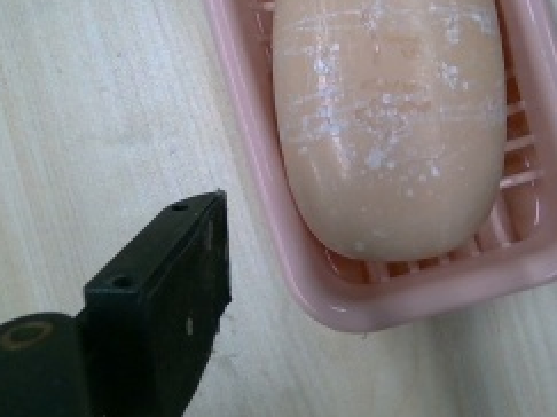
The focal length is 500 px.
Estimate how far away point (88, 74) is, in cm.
16.5
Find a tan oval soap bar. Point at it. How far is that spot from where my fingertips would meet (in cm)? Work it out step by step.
Where the fingertips would meet: at (387, 214), depth ≈ 11.2 cm
Tan oval soap bar: at (390, 104), depth ≈ 11.5 cm
Forward = object depth − fingertip depth = 11.5 − 11.2 = 0.3 cm
Right of the fingertips ≈ 0.1 cm
Down from the fingertips ≈ -2.5 cm
Straight-line distance = √(forward² + right² + down²) = √(0.3² + 0.1² + (-2.5)²) = 2.5 cm
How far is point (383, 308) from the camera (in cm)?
12.9
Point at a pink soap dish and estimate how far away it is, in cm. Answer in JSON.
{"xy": [363, 296], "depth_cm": 13.1}
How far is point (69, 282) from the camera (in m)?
0.167
